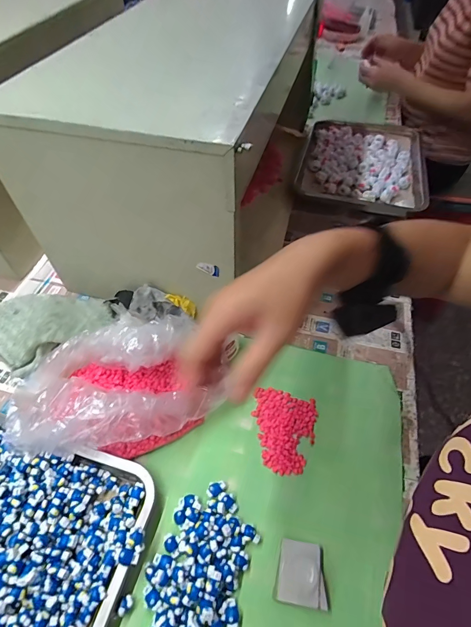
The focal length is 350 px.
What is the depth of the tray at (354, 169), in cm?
67.8
